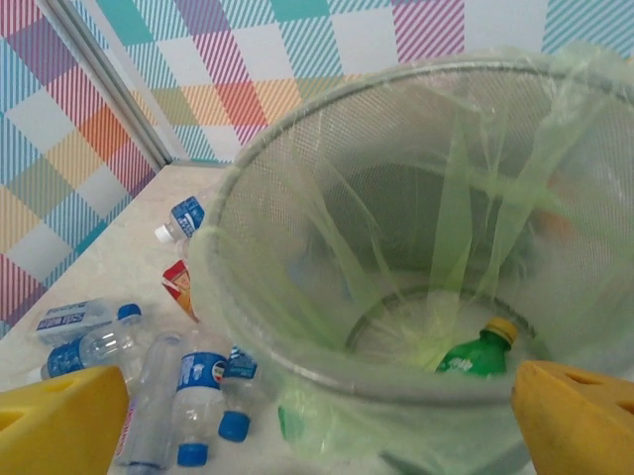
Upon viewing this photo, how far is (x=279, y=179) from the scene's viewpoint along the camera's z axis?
1.005 ft

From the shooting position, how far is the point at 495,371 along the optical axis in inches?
13.40

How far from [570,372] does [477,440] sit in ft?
0.274

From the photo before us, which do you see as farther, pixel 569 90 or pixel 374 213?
pixel 374 213

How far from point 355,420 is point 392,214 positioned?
0.833 ft

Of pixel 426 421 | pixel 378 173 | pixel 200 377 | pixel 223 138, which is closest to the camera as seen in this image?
pixel 426 421

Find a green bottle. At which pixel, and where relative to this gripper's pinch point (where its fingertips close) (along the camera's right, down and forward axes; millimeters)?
(475,356), offset (147, 72, 259)

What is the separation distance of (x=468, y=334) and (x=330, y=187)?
23.8 centimetres

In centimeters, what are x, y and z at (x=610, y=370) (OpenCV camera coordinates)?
(10.0, 4.4, 12.9)

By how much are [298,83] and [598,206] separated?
49.6 cm

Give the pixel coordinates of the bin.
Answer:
[297, 327]

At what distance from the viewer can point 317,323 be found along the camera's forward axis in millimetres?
374

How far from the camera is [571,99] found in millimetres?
243

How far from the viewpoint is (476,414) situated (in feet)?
0.452

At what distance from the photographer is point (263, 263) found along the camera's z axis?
0.282m

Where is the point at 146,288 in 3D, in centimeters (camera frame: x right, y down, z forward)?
(-27.3, 8.2, 63.8)

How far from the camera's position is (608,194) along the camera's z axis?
24.3 centimetres

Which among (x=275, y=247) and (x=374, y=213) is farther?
(x=374, y=213)

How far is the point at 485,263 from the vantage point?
41.0 cm
